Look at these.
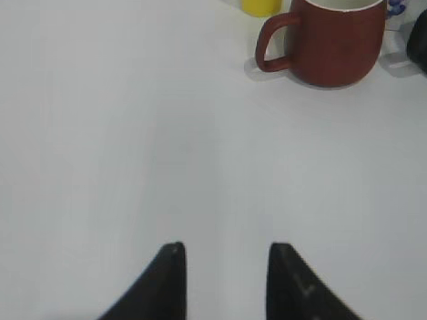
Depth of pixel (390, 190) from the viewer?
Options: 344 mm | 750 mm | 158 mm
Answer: 344 mm
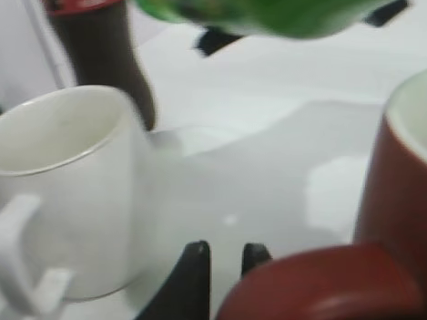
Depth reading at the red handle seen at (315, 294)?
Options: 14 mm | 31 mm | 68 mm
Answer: 68 mm
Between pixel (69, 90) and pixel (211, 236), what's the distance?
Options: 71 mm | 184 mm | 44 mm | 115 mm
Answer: 115 mm
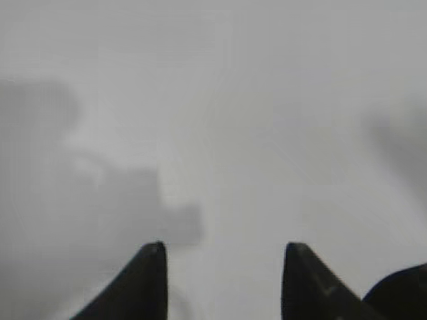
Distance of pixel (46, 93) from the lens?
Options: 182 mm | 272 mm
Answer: 272 mm
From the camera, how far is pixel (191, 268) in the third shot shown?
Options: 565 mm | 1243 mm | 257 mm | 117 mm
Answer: 257 mm
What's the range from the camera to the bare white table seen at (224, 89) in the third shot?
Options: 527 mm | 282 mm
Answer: 282 mm
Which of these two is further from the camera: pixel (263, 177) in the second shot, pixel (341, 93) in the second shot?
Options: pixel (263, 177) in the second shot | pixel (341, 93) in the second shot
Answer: pixel (341, 93) in the second shot
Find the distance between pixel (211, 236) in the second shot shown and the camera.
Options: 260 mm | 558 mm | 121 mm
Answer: 260 mm
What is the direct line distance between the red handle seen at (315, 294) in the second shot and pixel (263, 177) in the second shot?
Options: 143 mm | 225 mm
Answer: 225 mm
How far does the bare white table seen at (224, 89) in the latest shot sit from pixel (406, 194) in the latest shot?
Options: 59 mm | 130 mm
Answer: 130 mm
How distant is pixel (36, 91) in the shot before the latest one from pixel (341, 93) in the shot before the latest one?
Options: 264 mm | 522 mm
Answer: 264 mm
